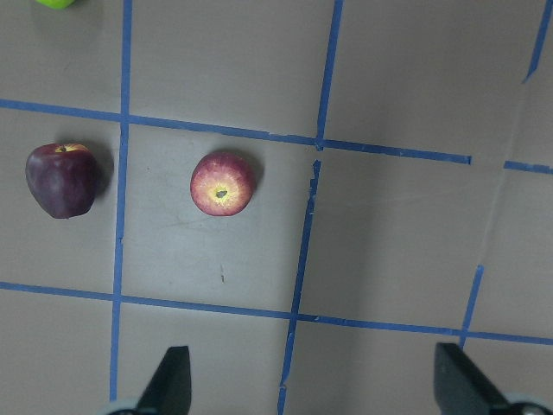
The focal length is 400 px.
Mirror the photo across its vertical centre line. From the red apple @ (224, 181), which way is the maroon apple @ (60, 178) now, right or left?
right

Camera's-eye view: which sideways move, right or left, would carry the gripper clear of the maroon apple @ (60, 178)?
right

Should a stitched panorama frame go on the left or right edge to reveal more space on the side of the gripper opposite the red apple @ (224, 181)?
right

